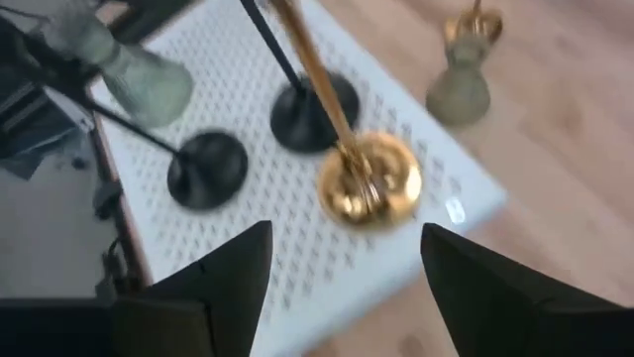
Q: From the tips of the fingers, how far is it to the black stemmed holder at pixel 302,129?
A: About 129 millimeters.
